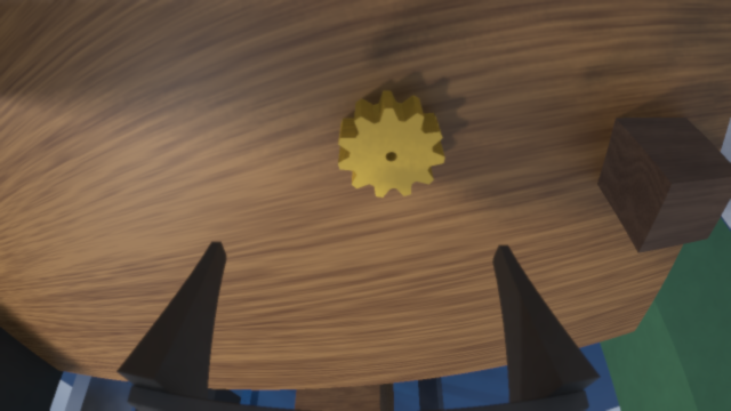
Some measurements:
Of the gear located at x=387, y=137 and the point at x=171, y=250, the more remote from the camera is the point at x=171, y=250.
Of the point at x=13, y=289 and the block located at x=664, y=182, the more remote from the camera is the point at x=13, y=289.
Of the point at x=460, y=355 and the point at x=414, y=381, the more remote from the camera is the point at x=414, y=381.
